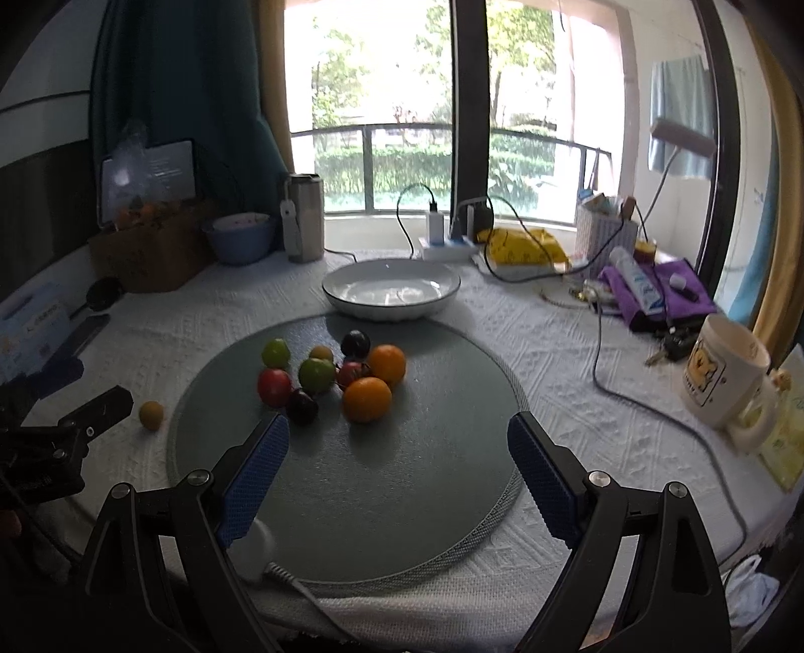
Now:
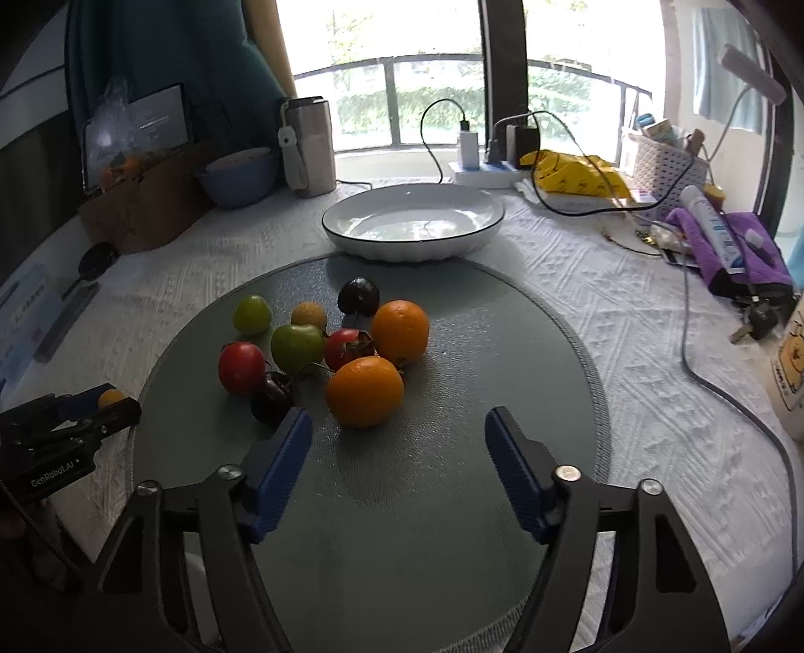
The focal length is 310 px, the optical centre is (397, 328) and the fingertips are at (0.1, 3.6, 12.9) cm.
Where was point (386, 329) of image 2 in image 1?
[378, 362]
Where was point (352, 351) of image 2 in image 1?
[358, 374]
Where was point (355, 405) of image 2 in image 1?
[362, 406]
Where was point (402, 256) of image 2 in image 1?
[385, 316]
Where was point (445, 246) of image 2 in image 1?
[416, 309]
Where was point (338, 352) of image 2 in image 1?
[349, 375]
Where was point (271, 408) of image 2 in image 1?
[303, 411]
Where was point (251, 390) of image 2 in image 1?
[284, 401]
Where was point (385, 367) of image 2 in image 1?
[380, 384]
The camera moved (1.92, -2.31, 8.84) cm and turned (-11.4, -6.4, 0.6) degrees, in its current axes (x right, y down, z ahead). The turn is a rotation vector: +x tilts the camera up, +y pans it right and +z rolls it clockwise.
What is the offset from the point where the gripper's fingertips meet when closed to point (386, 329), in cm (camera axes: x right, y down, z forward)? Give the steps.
Same point in image 1: (378, 362)
Lens distortion: small
With the camera's turn undone = (378, 362) rotated by (11.4, 6.4, -0.6) degrees = (413, 300)
Shift in y = 300 - 329 = -29 px
Pixels from centre = 300 - 328 = -28 px
Depth = (focal length * move down - pixels from centre * move ahead) / shift = (310 * (-2.31) - (-28) * 8.84) / (-29) = (-716.1 - (-247.52)) / (-29) = -468.58 / (-29) = 16.2 cm
Right of the camera = (x - centre x) * depth / focal length = (386 - 397) * 16.2 / 310 = -0.6 cm
Down from the camera = (y - centre y) * depth / focal length = (329 - 328) * 16.2 / 310 = 0.1 cm
Offset = (right, down, depth) - fingertips = (-0.6, 0.1, 16.2) - (0.1, 3.6, 12.9) = (-0.7, -3.5, 3.3) cm
Would closing now pinch that exact spot? no
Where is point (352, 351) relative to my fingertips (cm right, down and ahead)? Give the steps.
Same point in image 1: (358, 374)
Lens distortion: small
With the camera's turn undone = (358, 374) rotated by (11.4, 6.4, -0.6) degrees = (393, 312)
Shift in x = 393 - 352 = 41 px
Pixels from centre = 393 - 397 = -4 px
Depth = (focal length * move right - pixels from centre * move ahead) / shift = (310 * 1.92 - (-4) * 8.84) / 41 = (595.2 - (-35.36)) / 41 = 630.56 / 41 = 15.4 cm
Right of the camera = (x - centre x) * depth / focal length = (352 - 397) * 15.4 / 310 = -2.2 cm
Down from the camera = (y - centre y) * depth / focal length = (351 - 328) * 15.4 / 310 = 1.1 cm
Offset = (right, down, depth) - fingertips = (-2.2, 1.1, 15.4) - (0.1, 3.6, 12.9) = (-2.3, -2.5, 2.5) cm
Would closing now pinch that exact spot? no
